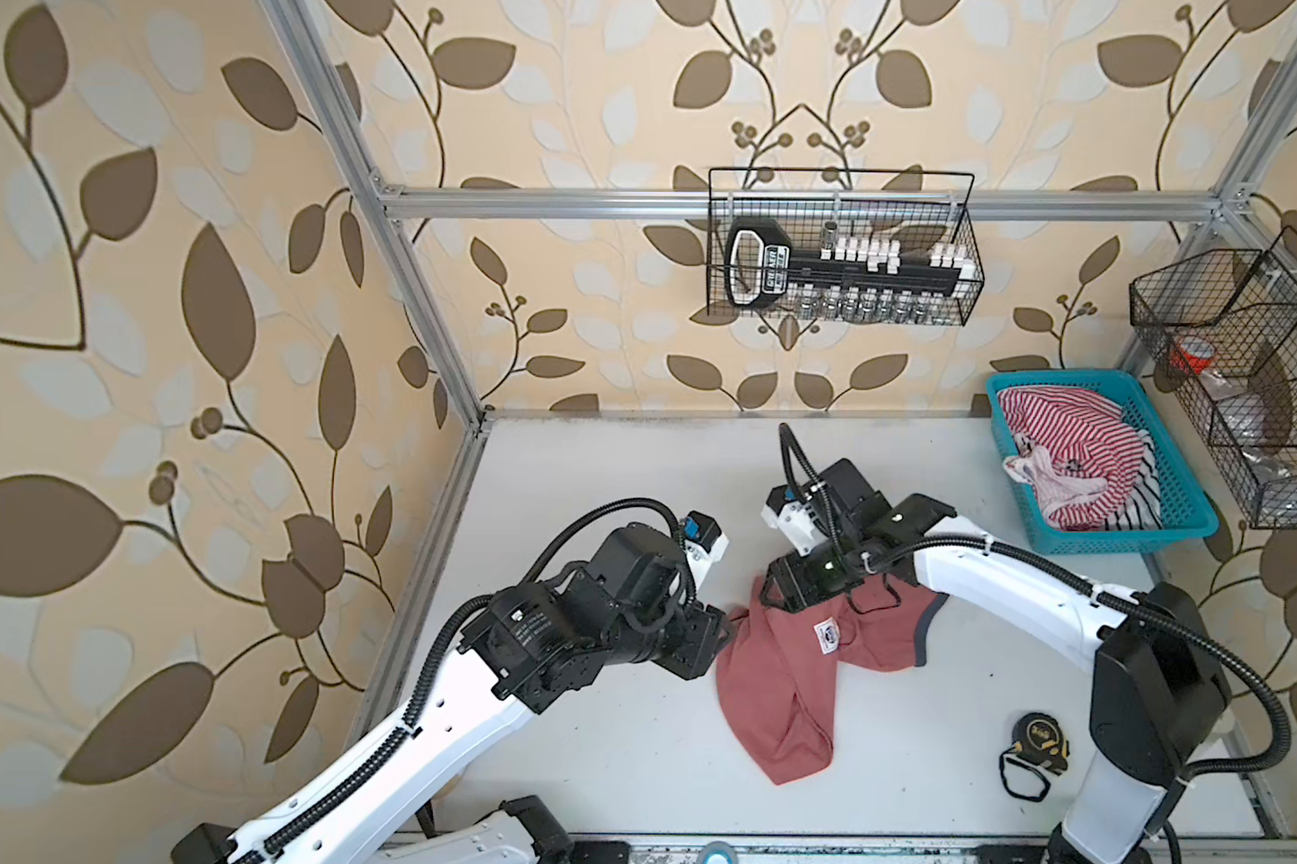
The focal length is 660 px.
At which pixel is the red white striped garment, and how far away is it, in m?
(1087, 436), 1.065 m
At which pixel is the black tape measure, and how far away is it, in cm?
(1018, 758), 83.5 cm
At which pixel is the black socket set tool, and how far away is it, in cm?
(843, 278), 86.3 cm
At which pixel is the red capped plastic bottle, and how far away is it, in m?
(1256, 421), 0.803 m
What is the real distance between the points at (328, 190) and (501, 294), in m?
0.26
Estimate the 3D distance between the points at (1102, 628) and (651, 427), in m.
0.88
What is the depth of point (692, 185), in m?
0.93
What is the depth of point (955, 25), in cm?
77.8
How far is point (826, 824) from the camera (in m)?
0.80
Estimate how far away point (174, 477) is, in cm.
63.0
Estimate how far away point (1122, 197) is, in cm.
93.0
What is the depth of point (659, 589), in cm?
53.1
